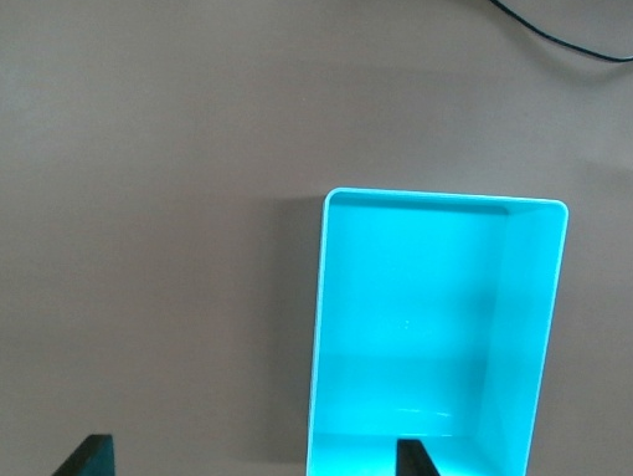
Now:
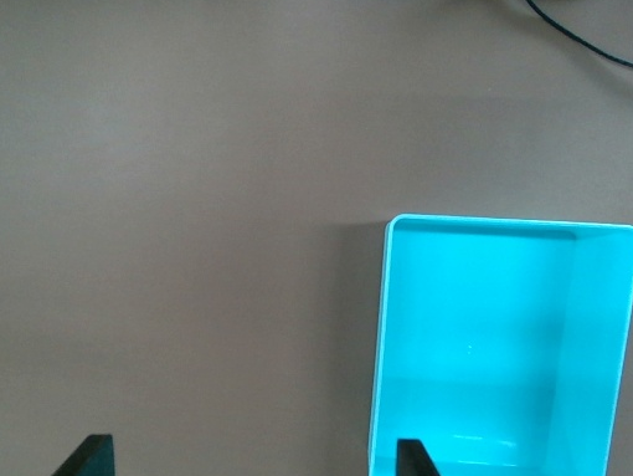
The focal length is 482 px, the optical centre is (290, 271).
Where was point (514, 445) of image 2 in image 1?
[449, 416]
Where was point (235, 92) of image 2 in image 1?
[163, 56]
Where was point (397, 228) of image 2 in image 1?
[333, 202]
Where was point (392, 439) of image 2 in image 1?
[331, 415]
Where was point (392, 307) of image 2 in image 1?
[330, 283]
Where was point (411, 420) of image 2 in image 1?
[350, 396]
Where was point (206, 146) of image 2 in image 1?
[133, 113]
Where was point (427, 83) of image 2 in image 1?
[364, 53]
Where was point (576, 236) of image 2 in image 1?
[508, 211]
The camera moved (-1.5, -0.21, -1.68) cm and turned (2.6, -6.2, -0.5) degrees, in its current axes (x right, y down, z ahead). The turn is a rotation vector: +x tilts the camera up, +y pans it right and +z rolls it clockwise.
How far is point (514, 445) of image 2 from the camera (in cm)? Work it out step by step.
In image 1: (449, 416)
Lens distortion: small
Without the rotation = (449, 416) rotated by (-2.6, 6.2, 0.5) degrees = (511, 449)
Parallax in y = 449 − 445 = 4 px, too small to triangulate
Estimated depth ≈ 59.8 cm
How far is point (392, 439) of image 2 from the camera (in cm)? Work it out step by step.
In image 1: (331, 415)
Lens distortion: small
Without the rotation = (331, 415) rotated by (-2.6, 6.2, 0.5) degrees = (384, 442)
Parallax in x = 384 − 392 = -8 px, too small to triangulate
Estimated depth ≈ 60.8 cm
